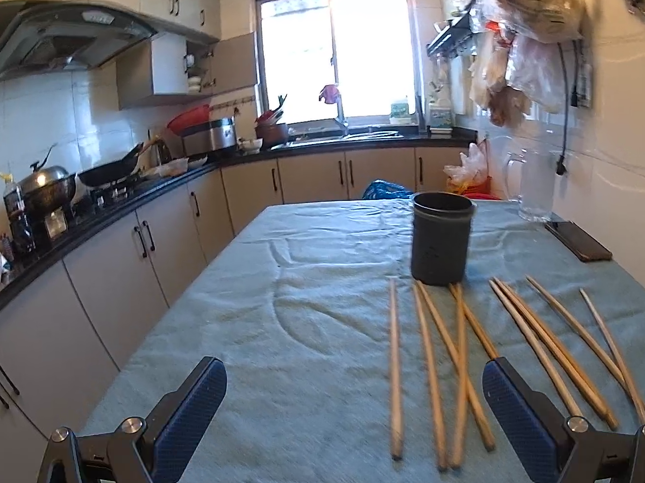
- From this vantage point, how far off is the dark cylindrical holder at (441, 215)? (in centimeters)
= 32.7
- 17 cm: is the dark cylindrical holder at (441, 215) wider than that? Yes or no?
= No
